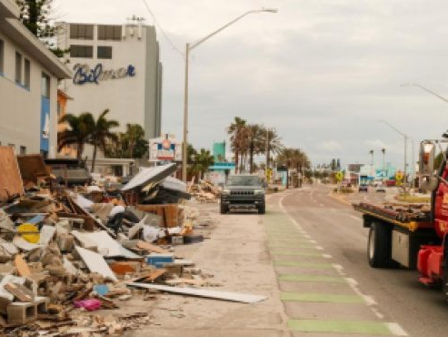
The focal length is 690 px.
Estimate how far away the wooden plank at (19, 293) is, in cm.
789.1
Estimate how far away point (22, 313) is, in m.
7.47
